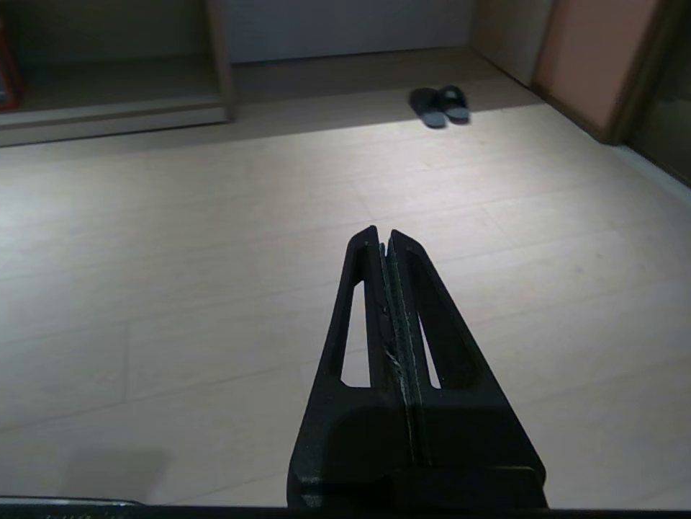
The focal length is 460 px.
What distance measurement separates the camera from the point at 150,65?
1.77 m

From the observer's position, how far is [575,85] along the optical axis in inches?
64.98

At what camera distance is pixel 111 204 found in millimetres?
1257

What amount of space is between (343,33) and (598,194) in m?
1.29

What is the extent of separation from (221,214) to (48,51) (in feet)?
3.71

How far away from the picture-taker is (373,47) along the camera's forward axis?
6.917 feet

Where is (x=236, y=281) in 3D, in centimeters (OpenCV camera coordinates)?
(-24.5, 4.9, 105.5)

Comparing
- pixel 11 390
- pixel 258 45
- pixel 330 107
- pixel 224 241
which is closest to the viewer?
pixel 11 390

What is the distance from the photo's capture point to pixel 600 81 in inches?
60.82

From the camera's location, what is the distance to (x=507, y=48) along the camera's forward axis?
6.373ft

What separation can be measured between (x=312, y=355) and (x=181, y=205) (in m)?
0.62

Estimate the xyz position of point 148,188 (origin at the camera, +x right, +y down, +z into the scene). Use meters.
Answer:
(-0.552, -0.200, 1.313)

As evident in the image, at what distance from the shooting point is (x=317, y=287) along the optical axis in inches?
41.15

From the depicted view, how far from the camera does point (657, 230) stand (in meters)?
1.21

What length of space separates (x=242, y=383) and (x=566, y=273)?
769 millimetres

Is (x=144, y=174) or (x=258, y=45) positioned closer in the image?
(x=144, y=174)

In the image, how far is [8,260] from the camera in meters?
1.08

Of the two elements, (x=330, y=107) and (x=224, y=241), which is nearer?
(x=224, y=241)

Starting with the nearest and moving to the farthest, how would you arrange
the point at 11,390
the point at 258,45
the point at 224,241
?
the point at 11,390 → the point at 224,241 → the point at 258,45

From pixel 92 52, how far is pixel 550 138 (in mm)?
1716

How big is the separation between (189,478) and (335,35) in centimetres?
186.2

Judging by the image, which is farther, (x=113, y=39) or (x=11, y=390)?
(x=113, y=39)

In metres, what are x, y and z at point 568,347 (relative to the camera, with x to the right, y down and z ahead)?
(0.447, 0.174, 0.924)
